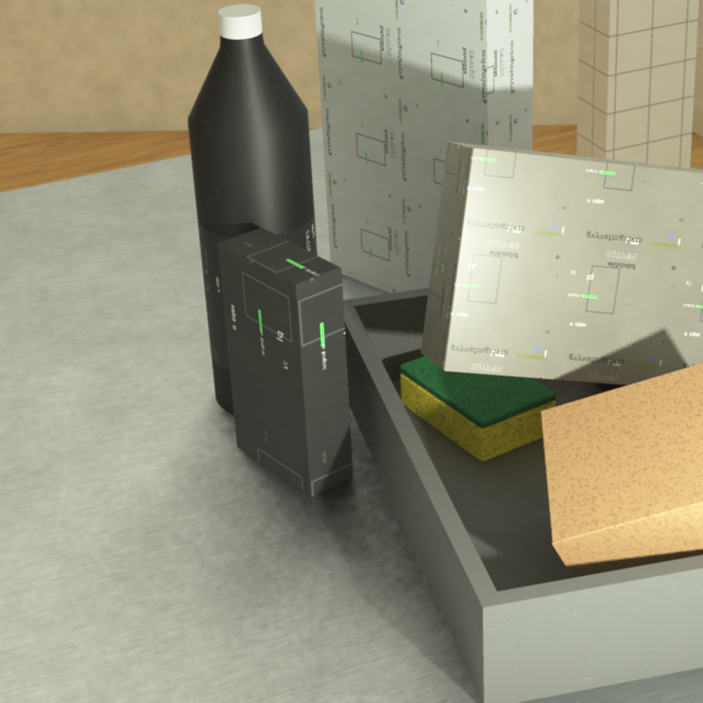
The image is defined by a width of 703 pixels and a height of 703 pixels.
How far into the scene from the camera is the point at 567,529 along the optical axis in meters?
1.013

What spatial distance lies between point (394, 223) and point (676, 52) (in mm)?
1142

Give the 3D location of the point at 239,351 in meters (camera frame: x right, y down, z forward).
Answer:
(-0.081, 0.000, 1.207)

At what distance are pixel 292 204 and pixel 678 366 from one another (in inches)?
11.82

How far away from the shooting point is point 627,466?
3.359ft

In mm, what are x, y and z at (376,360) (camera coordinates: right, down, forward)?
(18, 7, 1214)

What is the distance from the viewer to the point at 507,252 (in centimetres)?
111.4

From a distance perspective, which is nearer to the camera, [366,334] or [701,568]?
[701,568]

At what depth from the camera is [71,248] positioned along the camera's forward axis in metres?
1.586

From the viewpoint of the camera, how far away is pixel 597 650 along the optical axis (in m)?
0.991

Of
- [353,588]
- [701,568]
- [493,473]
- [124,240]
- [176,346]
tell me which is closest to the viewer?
[701,568]

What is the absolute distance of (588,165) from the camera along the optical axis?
3.656ft

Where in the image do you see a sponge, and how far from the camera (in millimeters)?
[476, 406], 1223 millimeters

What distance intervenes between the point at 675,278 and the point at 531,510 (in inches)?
7.40

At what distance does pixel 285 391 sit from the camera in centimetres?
117.4

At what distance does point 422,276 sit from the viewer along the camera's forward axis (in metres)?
1.432

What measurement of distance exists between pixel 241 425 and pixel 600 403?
0.298 meters

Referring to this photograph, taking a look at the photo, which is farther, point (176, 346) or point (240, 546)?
point (176, 346)
